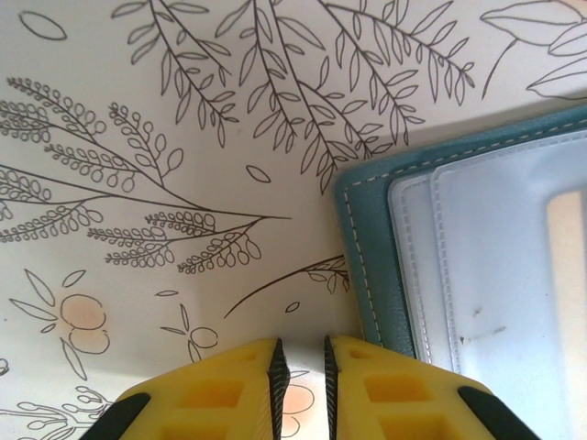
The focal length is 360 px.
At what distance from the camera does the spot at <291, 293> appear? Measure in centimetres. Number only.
8.6
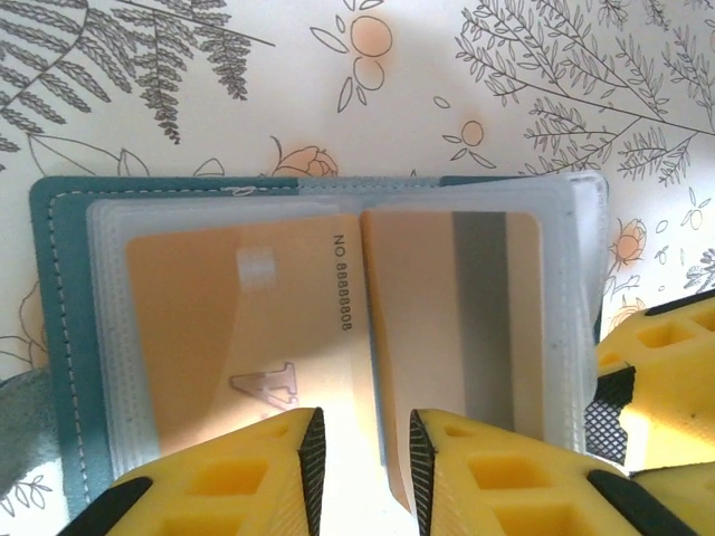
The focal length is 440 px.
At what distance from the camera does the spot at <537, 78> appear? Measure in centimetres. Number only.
14.8
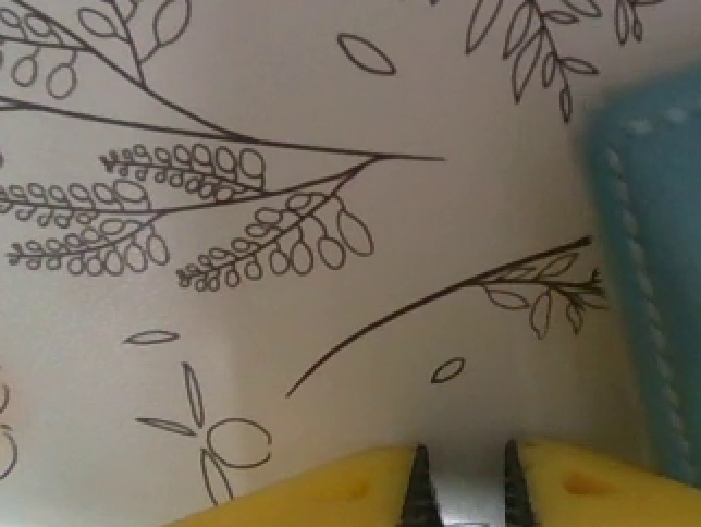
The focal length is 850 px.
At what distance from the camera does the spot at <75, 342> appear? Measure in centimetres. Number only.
9.1
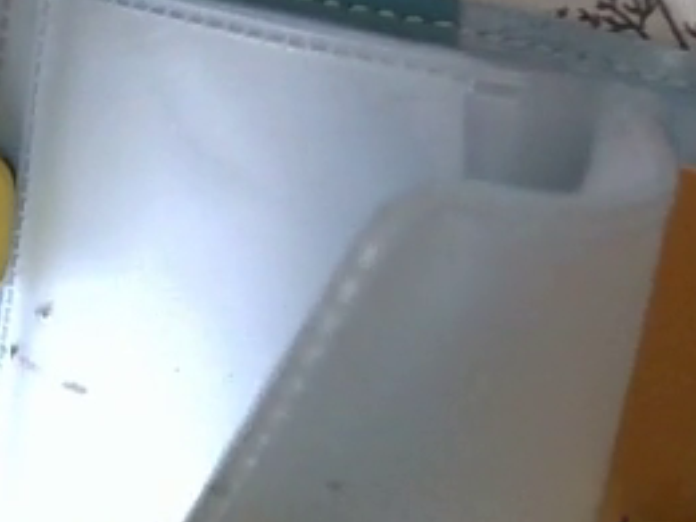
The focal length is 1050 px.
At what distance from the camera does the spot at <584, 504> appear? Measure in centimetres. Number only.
9.7
